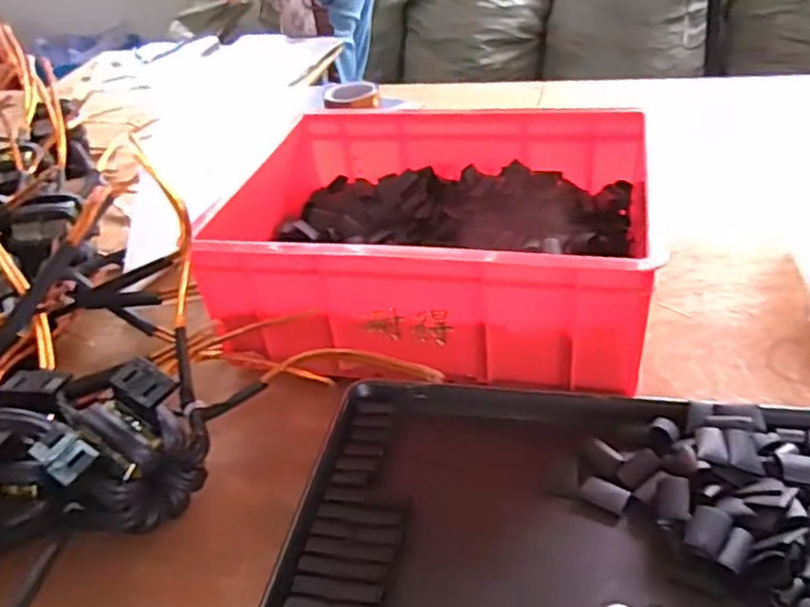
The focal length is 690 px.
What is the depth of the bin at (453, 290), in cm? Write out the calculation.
Opposite edges: (191, 257), (660, 257)
Physical span ≈ 46.6 cm
Span in the image = 660 - 191 = 469 px
Distance = focal length * physical span / span in the image = 690 * 46.6 / 469 = 68.6 cm
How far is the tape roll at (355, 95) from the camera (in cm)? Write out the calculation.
Opposite edges: (323, 97), (380, 95)
Physical span ≈ 9.4 cm
Span in the image = sqrt((380 - 323)^2 + (97 - 95)^2) = 57 px
Distance = focal length * physical span / span in the image = 690 * 9.4 / 57 = 113.8 cm
